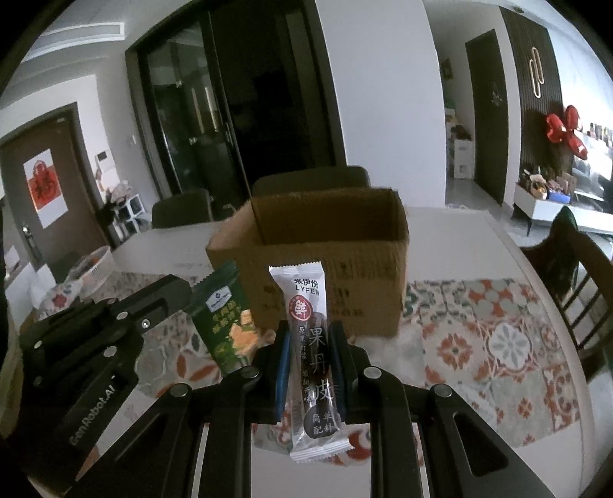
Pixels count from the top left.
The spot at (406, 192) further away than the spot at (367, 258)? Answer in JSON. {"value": true}
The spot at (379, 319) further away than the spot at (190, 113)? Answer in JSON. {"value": false}
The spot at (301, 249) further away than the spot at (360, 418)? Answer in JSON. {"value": true}
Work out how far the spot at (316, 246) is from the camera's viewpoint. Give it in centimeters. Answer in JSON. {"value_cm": 22.2}
